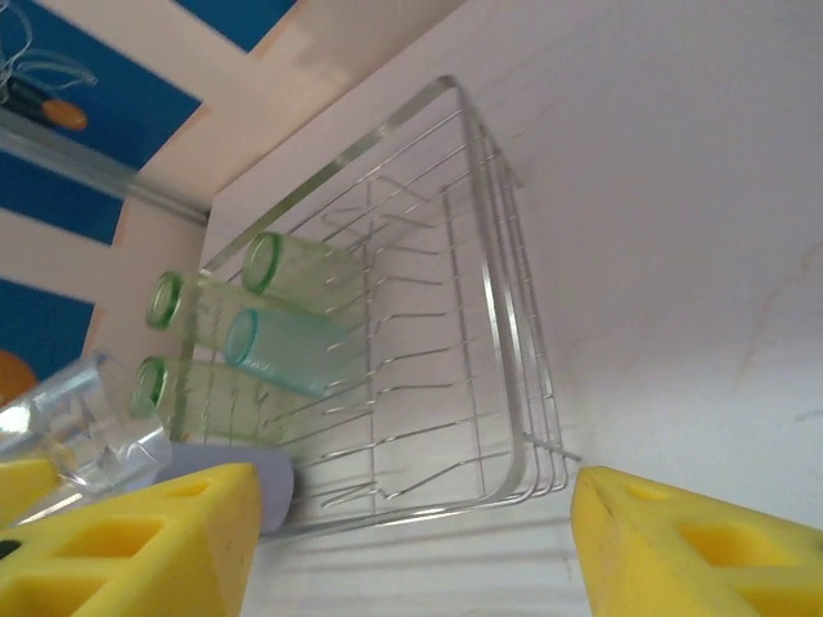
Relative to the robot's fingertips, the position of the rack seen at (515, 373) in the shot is higher.
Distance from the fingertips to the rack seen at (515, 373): 6.9 in.
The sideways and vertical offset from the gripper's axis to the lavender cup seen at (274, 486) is 5.1 in to the left and 11.4 in down.
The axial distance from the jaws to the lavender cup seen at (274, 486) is 10.9 in.
